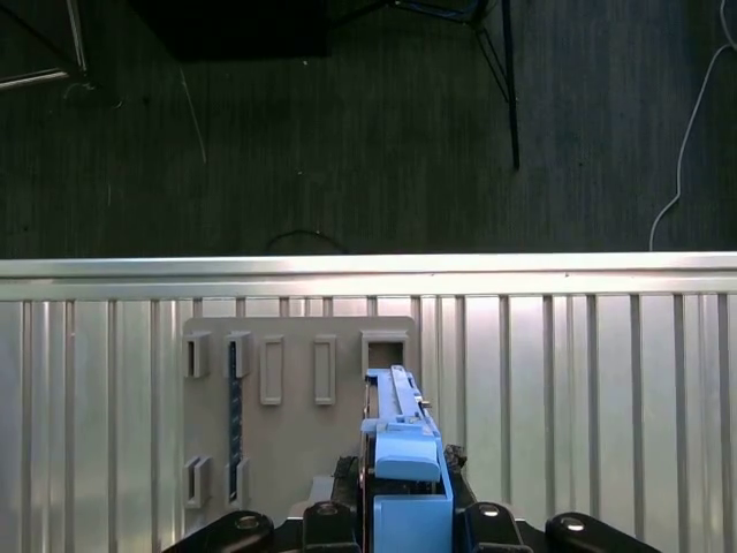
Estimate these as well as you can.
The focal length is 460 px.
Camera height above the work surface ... 16.0 in
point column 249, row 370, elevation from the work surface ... 0.6 in
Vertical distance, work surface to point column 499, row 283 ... 0.0 in
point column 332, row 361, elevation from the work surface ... 0.6 in
